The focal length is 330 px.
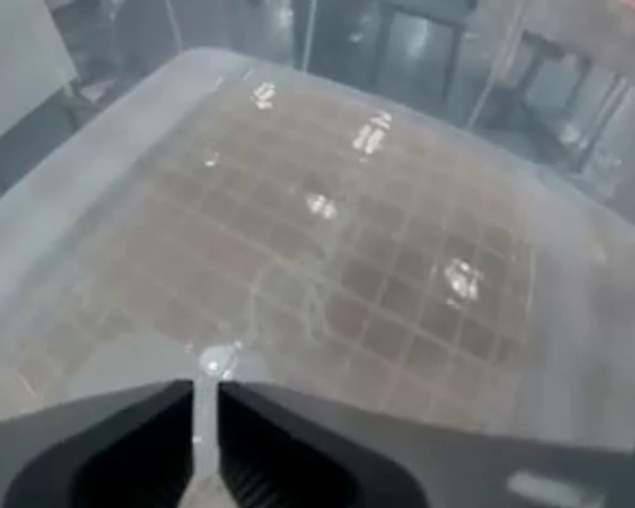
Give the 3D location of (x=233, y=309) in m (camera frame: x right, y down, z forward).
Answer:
(-0.055, 0.039, 0.218)

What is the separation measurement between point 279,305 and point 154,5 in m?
0.28

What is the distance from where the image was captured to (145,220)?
235mm

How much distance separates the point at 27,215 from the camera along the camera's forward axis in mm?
209

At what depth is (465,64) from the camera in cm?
28.5

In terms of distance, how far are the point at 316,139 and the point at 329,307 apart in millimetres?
162

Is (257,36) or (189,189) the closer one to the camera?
(189,189)

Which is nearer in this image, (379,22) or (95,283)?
(95,283)

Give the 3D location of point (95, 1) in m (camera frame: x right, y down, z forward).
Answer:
(-0.144, -0.182, 0.155)

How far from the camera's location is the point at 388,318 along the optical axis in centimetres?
23.7

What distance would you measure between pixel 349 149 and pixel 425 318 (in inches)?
6.31

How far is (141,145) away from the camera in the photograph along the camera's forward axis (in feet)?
0.87

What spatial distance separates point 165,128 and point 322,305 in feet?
0.73

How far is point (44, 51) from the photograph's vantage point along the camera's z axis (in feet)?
0.45

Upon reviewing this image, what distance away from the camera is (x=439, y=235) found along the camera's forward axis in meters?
0.28

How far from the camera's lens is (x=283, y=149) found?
0.29 meters

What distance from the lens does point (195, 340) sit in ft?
0.67

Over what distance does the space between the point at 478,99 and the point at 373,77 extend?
0.352 ft

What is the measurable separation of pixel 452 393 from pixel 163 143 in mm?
309

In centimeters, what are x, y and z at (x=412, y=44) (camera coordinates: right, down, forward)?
(10.1, -19.3, 29.0)

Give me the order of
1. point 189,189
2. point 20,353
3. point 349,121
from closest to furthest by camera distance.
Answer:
point 20,353
point 189,189
point 349,121

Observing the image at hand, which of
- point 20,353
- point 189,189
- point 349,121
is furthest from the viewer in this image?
point 349,121

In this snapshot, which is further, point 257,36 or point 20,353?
point 257,36
